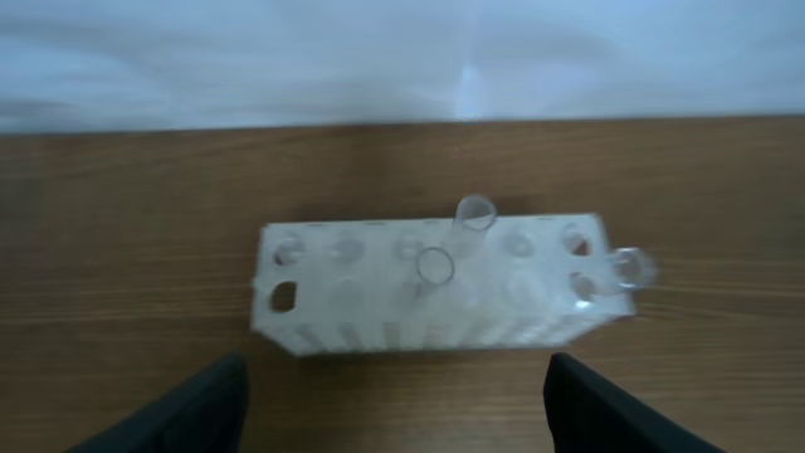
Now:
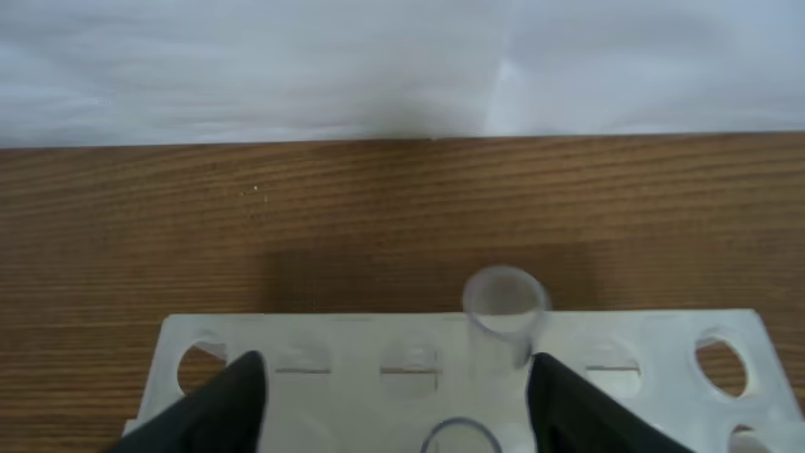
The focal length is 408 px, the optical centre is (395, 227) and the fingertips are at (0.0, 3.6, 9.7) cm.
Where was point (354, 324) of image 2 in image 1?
[376, 228]
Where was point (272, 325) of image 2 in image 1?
[328, 231]
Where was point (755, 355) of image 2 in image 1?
[593, 238]
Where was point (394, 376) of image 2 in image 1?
[398, 256]
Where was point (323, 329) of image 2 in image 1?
[359, 229]
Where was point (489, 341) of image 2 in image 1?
[467, 233]
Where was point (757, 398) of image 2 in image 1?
[591, 257]
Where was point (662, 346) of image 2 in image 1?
[544, 234]
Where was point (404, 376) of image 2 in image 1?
[404, 255]
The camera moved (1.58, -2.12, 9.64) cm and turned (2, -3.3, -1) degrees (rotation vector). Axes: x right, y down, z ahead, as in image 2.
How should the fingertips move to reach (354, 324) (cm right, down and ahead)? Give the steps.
In image 1: (376, 228)
Lens distortion: small
Corrected for the turn = (376, 228) rotated by (-2, 3.3, 1) degrees = (399, 242)
Shift in y = 242 − 324 = -82 px
Pixels from centre = 242 − 227 = 15 px
Depth = (focal length × move down − pixels from centre × move ahead) ÷ shift = (408 × (-2.12) − 15 × 9.64) ÷ (-82) = (-864.96 − 144.6) ÷ (-82) = -1009.56 ÷ (-82) = 12.3 cm
Right of the camera = (x − centre x) × depth ÷ focal length = (354 − 395) × 12.3 ÷ 408 = -1.2 cm
Down from the camera = (y − centre y) × depth ÷ focal length = (324 − 227) × 12.3 ÷ 408 = 2.9 cm
Offset = (right, down, depth) − fingertips = (-1.2, 2.9, 12.3) − (0.0, 3.6, 9.7) = (-1.2, -0.7, 2.6) cm
Between the fingers? no
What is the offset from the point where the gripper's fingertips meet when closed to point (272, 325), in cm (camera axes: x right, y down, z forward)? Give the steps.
In image 1: (328, 231)
Lens distortion: small
Corrected for the turn = (328, 231) rotated by (-2, 3.3, 1) degrees = (352, 244)
Shift in y = 244 − 325 = -81 px
Pixels from centre = 244 − 227 = 17 px
Depth = (focal length × move down − pixels from centre × move ahead) ÷ shift = (408 × (-2.12) − 17 × 9.64) ÷ (-81) = (-864.96 − 163.88) ÷ (-81) = -1028.84 ÷ (-81) = 12.7 cm
Right of the camera = (x − centre x) × depth ÷ focal length = (272 − 395) × 12.7 ÷ 408 = -3.8 cm
Down from the camera = (y − centre y) × depth ÷ focal length = (325 − 227) × 12.7 ÷ 408 = 3.1 cm
Offset = (right, down, depth) − fingertips = (-3.8, 3.1, 12.7) − (0.0, 3.6, 9.7) = (-3.8, -0.5, 3.0) cm
Between the fingers? no
